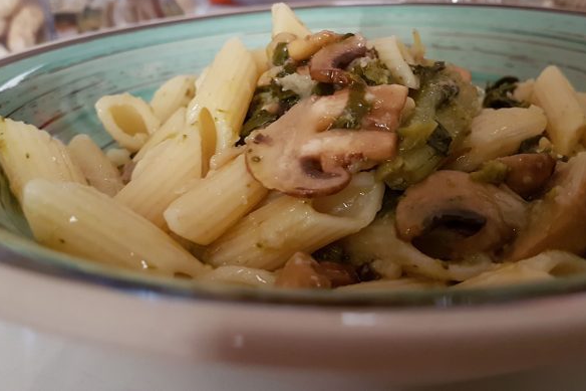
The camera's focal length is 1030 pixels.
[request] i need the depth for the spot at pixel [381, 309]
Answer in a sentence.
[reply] From the viewpoint of this photo, the spot at pixel [381, 309] is 202 millimetres away.
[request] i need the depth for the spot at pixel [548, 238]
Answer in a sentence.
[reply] From the viewpoint of this photo, the spot at pixel [548, 238] is 264 millimetres away.
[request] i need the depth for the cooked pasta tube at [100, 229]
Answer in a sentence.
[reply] From the viewpoint of this photo, the cooked pasta tube at [100, 229] is 262 millimetres away.
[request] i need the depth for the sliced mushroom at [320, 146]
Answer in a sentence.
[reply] From the viewpoint of this photo, the sliced mushroom at [320, 146] is 270 millimetres away.
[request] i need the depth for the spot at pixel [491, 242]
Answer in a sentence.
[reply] From the viewpoint of this photo, the spot at pixel [491, 242] is 267 millimetres away.
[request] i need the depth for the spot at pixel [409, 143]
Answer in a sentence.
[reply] From the viewpoint of this photo, the spot at pixel [409, 143] is 274 millimetres away.
